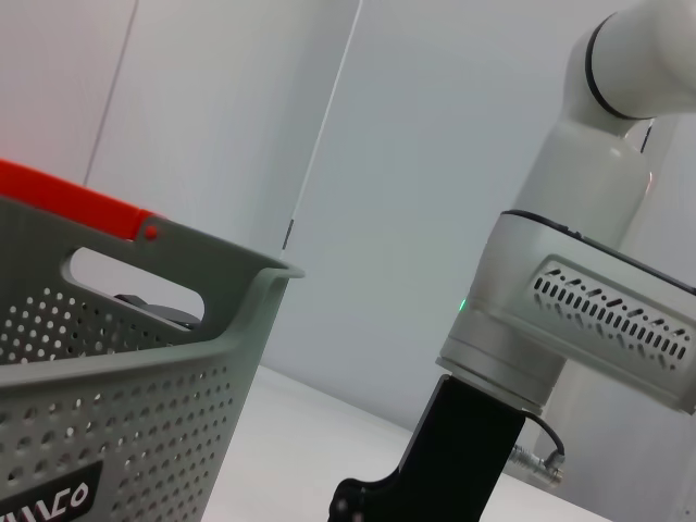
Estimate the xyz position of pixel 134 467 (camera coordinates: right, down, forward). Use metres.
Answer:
(-0.084, 0.083, 0.274)

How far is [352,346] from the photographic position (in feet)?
2.87

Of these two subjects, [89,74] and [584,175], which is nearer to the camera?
[584,175]

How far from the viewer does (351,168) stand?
88.3 centimetres

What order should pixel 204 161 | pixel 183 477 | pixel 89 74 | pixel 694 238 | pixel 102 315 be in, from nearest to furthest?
pixel 183 477 → pixel 102 315 → pixel 89 74 → pixel 204 161 → pixel 694 238

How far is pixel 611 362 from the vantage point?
33.7cm

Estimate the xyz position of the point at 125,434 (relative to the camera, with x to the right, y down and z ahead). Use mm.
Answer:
(-83, 66, 259)

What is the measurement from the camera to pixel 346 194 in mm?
883

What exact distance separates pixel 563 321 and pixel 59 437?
241 millimetres

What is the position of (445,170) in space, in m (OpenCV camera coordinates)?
(0.134, -0.122, 0.849)

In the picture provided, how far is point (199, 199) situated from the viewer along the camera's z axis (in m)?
0.70

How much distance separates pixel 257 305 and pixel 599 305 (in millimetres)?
173

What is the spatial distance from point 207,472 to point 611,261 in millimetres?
237

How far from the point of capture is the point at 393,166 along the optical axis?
2.847 ft

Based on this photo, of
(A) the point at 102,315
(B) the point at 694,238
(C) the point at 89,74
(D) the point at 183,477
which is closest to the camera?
(D) the point at 183,477

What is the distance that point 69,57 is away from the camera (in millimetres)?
499

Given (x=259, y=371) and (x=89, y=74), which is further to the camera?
(x=259, y=371)

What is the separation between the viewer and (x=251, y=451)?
1.956 feet

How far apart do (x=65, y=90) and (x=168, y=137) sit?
12.9cm

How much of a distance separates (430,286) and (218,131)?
0.33 m

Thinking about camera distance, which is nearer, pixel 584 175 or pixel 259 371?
pixel 584 175

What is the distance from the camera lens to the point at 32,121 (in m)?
0.49

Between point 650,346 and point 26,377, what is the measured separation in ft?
0.92
